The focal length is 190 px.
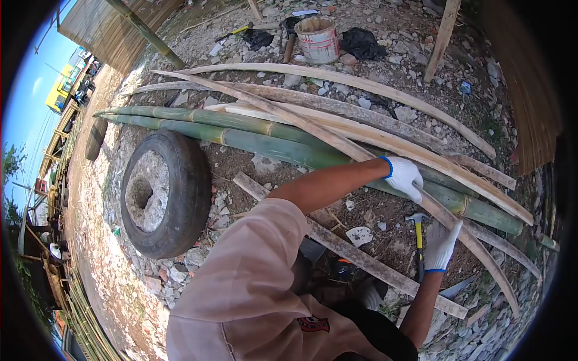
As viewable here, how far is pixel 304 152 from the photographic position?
57.1cm

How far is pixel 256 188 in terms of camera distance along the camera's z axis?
654 mm

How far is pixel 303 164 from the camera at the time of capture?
1.869 ft

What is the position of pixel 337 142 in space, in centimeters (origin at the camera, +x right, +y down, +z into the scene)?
(13.8, -9.5, 48.1)

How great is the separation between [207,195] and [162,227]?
23.0 cm

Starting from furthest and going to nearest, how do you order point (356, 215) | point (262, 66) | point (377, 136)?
point (262, 66)
point (356, 215)
point (377, 136)

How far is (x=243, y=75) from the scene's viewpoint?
83.7 centimetres

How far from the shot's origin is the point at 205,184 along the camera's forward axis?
0.680m

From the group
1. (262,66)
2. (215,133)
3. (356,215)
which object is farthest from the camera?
(262,66)

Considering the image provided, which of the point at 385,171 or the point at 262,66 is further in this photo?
the point at 262,66

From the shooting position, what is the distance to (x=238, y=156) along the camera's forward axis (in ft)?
2.439

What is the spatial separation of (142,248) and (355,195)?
891 mm

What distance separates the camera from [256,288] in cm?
13.9

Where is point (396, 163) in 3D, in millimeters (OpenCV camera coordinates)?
(251, -32, 367)

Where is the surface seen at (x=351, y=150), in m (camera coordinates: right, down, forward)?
(0.171, -0.073, 0.463)

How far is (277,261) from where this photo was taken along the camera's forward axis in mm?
177

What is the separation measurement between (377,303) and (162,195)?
2.924 ft

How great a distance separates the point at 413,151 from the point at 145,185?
1144mm

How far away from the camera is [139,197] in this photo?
68.3 centimetres

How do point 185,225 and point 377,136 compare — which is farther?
point 185,225

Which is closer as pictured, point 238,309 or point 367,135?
point 238,309

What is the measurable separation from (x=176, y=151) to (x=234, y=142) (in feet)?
0.754

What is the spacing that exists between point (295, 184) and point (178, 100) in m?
1.021
